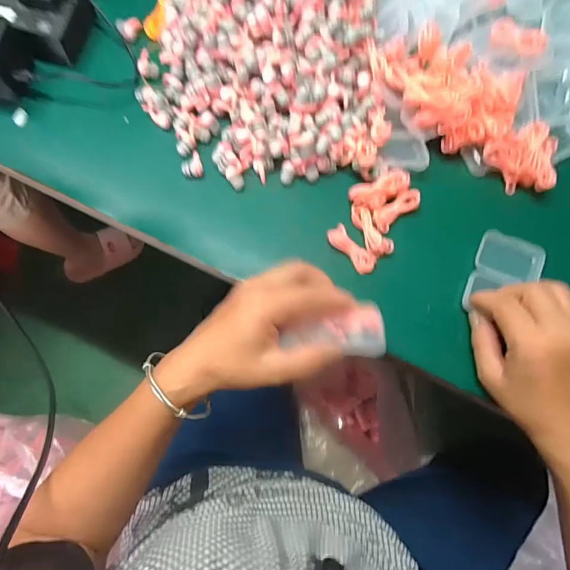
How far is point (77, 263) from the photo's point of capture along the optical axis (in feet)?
3.099

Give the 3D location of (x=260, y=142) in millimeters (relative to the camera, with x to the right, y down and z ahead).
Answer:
(-24, -127, 357)

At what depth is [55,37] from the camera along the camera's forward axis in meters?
0.362

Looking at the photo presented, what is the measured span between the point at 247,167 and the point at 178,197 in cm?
7.1

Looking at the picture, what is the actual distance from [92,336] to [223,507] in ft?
3.149

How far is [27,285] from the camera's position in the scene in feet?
3.157

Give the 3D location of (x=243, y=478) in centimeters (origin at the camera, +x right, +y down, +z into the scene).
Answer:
(-4.4, 20.1, 37.8)

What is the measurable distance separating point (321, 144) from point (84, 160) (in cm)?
22.2

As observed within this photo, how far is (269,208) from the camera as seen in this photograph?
14.50 inches

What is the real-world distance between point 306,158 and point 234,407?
38.7 centimetres

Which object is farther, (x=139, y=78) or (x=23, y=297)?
(x=23, y=297)

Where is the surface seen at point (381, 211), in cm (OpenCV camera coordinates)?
(8.5, -6.5, 36.1)

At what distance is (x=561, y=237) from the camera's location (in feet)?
1.423

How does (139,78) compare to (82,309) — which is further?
(82,309)

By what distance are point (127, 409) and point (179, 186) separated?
20.9 centimetres

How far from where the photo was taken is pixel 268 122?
1.246ft

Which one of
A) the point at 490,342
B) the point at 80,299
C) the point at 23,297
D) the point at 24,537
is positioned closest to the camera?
the point at 24,537

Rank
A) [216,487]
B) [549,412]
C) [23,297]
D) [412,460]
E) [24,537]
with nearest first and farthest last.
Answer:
1. [24,537]
2. [549,412]
3. [216,487]
4. [412,460]
5. [23,297]

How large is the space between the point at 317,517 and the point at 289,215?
0.279 m

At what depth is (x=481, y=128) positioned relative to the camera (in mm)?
373

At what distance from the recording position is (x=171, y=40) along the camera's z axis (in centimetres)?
38.6

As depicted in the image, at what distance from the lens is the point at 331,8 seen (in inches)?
14.80

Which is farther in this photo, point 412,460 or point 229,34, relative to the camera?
point 412,460
